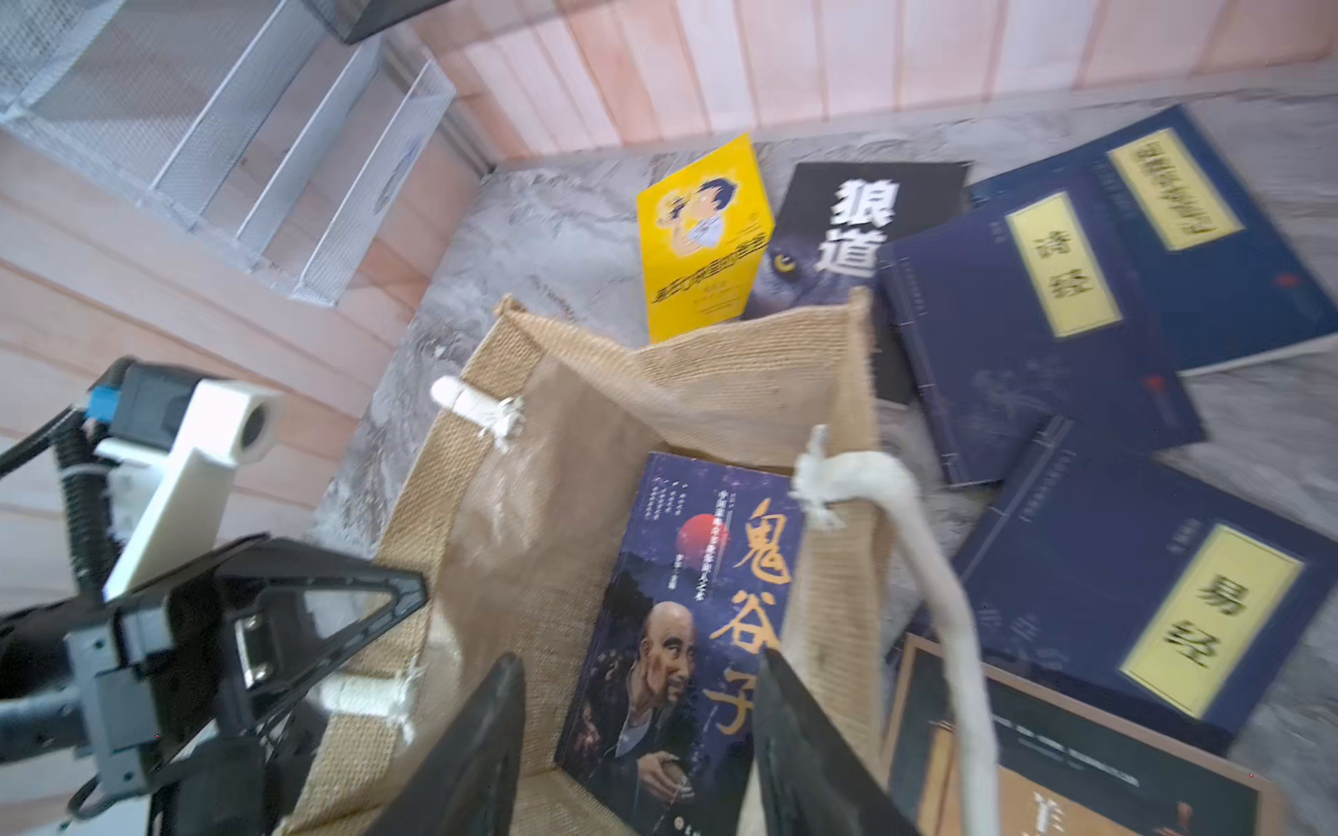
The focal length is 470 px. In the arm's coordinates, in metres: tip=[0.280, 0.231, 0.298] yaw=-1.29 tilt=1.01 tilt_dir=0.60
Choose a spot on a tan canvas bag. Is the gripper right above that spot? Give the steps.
Tan canvas bag: at (509, 520)
Going straight down, the gripper lands at: (830, 673)
Gap right in the image: about -0.136 m
Gap up in the image: about 0.070 m
Image right, in the arm's axes = (cos(yaw), sin(yaw)) = (cos(-1.29), sin(-1.29)) = (0.277, -0.961)
Image up, in the arm's axes = (-sin(yaw), cos(yaw)) = (0.961, 0.277)
Move = gap right * image right + gap up * image up = -0.136 * (0.277, -0.961) + 0.070 * (0.961, 0.277) = (0.030, 0.150) m
New position = tip + move = (0.280, 0.231) + (0.030, 0.150) = (0.310, 0.381) m
Distance to move = sqrt(0.030^2 + 0.150^2) = 0.153 m
Lined up (within 0.02 m)? 0.153 >= 0.02, so no
